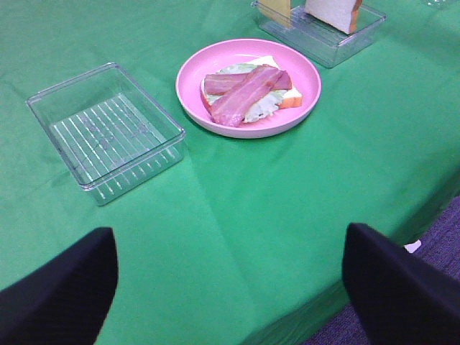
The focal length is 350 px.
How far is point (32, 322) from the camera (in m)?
0.07
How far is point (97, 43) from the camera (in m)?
0.65
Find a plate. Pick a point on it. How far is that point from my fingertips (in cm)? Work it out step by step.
Where the fingertips would meet: at (228, 250), depth ~ 12.1 cm
Plate: at (216, 57), depth ~ 57.8 cm
Ahead = object depth - fingertip depth = 57.8 - 12.1 = 45.7 cm
Right of the fingertips ~ -2.0 cm
Down from the fingertips ~ -19.4 cm
Straight-line distance = sqrt(ahead**2 + right**2 + down**2) = sqrt(45.7**2 + (-2.0)**2 + (-19.4)**2) = 49.7 cm
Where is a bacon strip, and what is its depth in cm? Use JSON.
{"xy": [228, 111], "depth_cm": 48.5}
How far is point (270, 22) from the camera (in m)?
0.64
